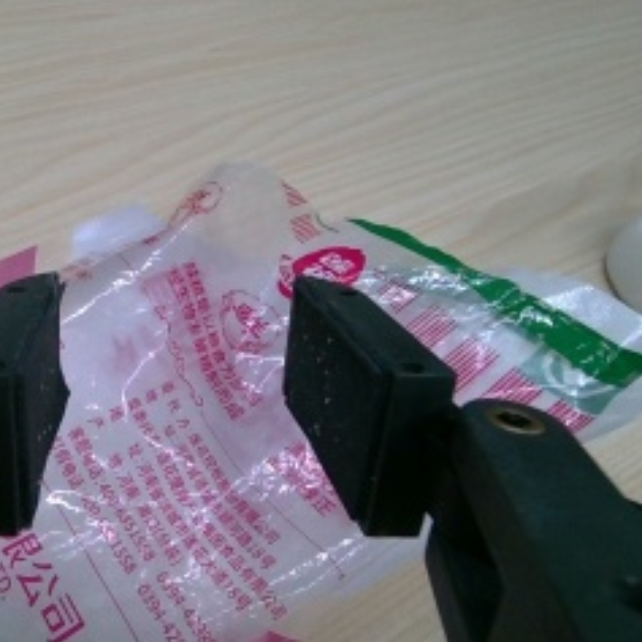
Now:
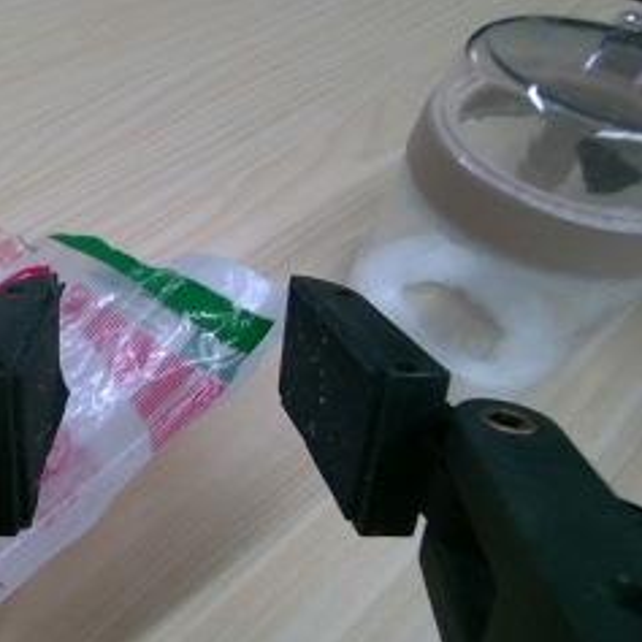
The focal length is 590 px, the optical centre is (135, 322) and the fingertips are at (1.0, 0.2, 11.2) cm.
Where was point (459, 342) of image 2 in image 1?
out of view
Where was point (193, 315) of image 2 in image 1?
[540, 336]
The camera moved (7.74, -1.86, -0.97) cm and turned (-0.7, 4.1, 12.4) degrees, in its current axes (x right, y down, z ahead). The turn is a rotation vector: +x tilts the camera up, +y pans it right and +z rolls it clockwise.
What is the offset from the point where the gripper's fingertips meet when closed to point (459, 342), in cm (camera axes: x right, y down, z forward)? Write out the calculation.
In image 1: out of view, so can't triangulate
Depth by eye: about 19.0 cm
Right of the camera = (x - centre x) * depth / focal length = (459 - 135) * 19.0 / 590 = 10.4 cm
Down from the camera = (y - centre y) * depth / focal length = (342 - 322) * 19.0 / 590 = 0.6 cm
From the fingertips = (right, down, depth) - fingertips = (10.4, 0.6, 19.0) - (1.0, 0.2, 11.2) = (9.4, 0.4, 7.8) cm
Between the fingers? no
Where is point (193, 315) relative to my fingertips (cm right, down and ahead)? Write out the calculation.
In image 1: (540, 336)
Lens distortion: small
With the camera's turn undone = (540, 336) rotated by (0.7, -4.1, -12.4) degrees = (474, 249)
Shift in x = 474 - 193 = 281 px
Pixels from centre = 474 - 135 = 339 px
Depth = (focal length * move right - pixels from centre * move ahead) / shift = (590 * 7.74 - 339 * (-0.97)) / 281 = (4566.6 - (-328.83)) / 281 = 4895.43 / 281 = 17.4 cm
Right of the camera = (x - centre x) * depth / focal length = (193 - 135) * 17.4 / 590 = 1.7 cm
Down from the camera = (y - centre y) * depth / focal length = (315 - 322) * 17.4 / 590 = -0.2 cm
From the fingertips = (right, down, depth) - fingertips = (1.7, -0.2, 17.4) - (1.0, 0.2, 11.2) = (0.7, -0.4, 6.2) cm
Between the fingers? no
